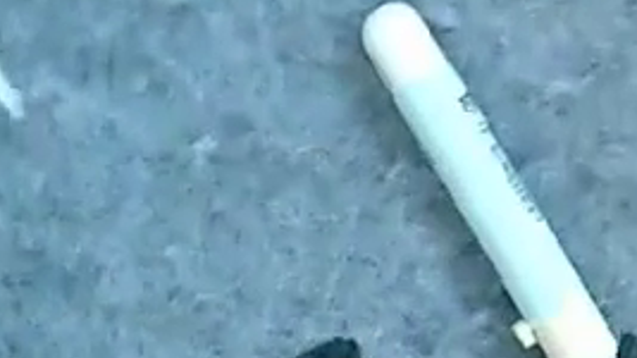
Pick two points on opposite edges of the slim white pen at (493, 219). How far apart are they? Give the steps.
Actual span ≈ 1.2 cm
Opposite edges: (472, 231), (531, 198)
Span in pixels = √((531 - 472)² + (231 - 198)²) = 68 px
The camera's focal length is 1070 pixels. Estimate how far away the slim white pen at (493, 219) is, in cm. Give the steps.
Depth = focal length · actual span / span in pixels = 1070 · 1.2 / 68 = 18.9 cm
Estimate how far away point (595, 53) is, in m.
0.202
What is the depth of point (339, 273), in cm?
19.9
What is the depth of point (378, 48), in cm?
19.5
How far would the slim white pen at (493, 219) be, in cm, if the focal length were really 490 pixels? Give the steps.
Depth = focal length · actual span / span in pixels = 490 · 1.2 / 68 = 8.6 cm
